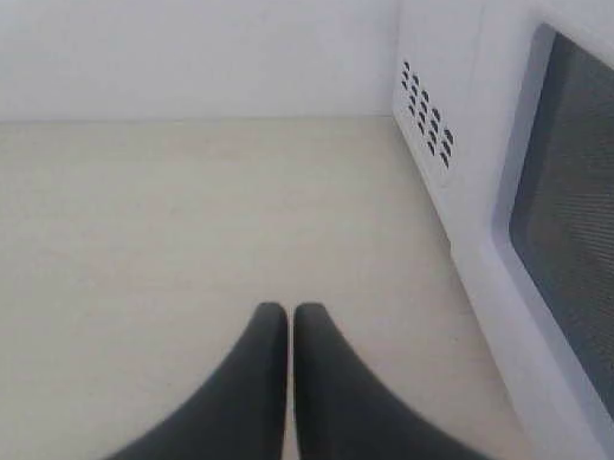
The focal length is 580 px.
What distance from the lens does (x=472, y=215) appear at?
403 mm

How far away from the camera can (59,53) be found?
61.6cm

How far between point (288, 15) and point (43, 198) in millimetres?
308

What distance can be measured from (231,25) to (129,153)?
174 millimetres

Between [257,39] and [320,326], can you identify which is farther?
[257,39]

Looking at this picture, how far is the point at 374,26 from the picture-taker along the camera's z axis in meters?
0.628

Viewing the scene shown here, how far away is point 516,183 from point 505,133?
31mm

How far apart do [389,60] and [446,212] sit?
0.850 feet

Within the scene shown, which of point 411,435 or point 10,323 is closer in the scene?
point 411,435

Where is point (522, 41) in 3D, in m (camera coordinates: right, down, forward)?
(0.117, -0.103, 0.320)

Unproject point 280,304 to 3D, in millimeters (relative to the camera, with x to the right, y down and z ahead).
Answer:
(-19, 53, 415)

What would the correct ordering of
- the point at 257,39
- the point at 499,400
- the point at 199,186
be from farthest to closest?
the point at 257,39, the point at 199,186, the point at 499,400

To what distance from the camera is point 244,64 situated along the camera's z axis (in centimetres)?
64.1

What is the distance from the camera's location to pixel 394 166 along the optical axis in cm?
59.3

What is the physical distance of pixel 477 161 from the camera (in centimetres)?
39.2

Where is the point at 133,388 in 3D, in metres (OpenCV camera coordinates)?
(-0.105, 0.096, 0.354)

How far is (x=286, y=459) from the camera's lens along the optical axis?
9.6cm

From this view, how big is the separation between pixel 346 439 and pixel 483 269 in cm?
33.5

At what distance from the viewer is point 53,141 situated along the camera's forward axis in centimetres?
63.7

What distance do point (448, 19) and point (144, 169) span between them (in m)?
0.321

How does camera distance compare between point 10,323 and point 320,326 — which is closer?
point 320,326

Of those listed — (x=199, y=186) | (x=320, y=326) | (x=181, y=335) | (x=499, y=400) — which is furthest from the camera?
(x=199, y=186)

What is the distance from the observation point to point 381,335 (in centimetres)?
39.3
